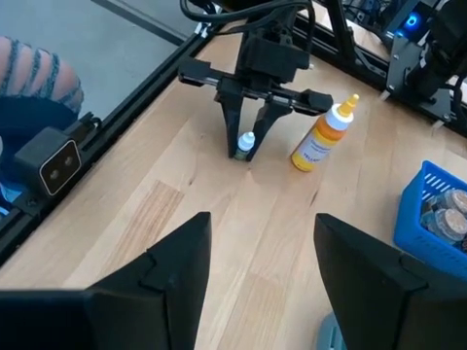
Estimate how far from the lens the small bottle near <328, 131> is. 34.9 centimetres.
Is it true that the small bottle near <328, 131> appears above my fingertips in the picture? Yes.
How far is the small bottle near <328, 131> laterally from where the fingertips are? Right: 9.0 centimetres.
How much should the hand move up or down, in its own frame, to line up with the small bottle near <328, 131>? Down: 2.4 centimetres.
